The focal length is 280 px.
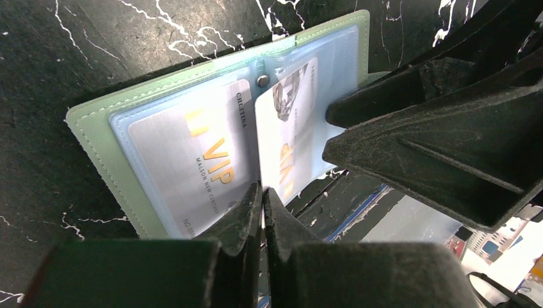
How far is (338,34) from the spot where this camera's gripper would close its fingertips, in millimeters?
94

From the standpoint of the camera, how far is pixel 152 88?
4.25 inches

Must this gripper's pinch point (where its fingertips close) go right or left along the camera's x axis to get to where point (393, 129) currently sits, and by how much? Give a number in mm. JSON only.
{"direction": "right", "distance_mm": 58}

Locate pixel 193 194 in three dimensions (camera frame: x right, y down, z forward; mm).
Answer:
(-36, 18, 135)

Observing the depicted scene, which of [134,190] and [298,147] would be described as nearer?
[134,190]

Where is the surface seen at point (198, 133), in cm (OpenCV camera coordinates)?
(-3.0, -1.0, 12.3)

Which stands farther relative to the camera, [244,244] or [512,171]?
[512,171]

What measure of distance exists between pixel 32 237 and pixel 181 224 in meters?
0.059

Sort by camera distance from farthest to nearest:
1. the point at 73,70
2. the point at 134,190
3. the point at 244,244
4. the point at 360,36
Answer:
the point at 360,36 → the point at 134,190 → the point at 73,70 → the point at 244,244

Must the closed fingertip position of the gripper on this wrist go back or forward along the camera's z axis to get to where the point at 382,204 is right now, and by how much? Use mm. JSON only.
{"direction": "forward", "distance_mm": 152}

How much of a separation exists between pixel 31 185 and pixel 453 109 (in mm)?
162

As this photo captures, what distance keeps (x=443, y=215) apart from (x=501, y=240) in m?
0.231

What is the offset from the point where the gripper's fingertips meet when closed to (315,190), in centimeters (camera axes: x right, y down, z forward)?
(4.0, 0.9, 6.6)

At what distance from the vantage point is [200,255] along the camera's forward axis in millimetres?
33

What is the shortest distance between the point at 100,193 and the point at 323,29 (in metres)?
0.134

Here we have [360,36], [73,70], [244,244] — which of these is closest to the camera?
[244,244]

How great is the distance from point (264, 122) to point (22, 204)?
0.336 feet

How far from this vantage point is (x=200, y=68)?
0.116 m

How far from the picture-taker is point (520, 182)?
0.351 feet

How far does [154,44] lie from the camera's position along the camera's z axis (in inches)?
4.14

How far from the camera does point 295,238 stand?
0.259 ft

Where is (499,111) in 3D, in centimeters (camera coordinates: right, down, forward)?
(9.0, -1.7, 10.5)

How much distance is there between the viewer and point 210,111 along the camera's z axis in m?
0.123

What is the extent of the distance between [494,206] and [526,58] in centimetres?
6.0

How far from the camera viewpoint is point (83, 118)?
3.87 inches

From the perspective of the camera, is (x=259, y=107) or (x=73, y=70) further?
(x=259, y=107)

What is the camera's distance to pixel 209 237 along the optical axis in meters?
0.080
